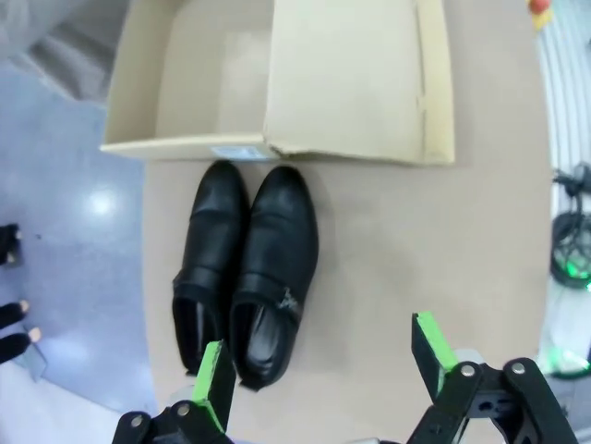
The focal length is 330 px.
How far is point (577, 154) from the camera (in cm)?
46.6
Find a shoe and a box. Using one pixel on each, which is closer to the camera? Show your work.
Shoe: pixel (280, 256), depth ≈ 38.4 cm
Box: pixel (231, 79), depth ≈ 43.3 cm
Comparison: 38.4 < 43.3
Closer: shoe
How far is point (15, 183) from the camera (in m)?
1.607
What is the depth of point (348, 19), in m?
0.334
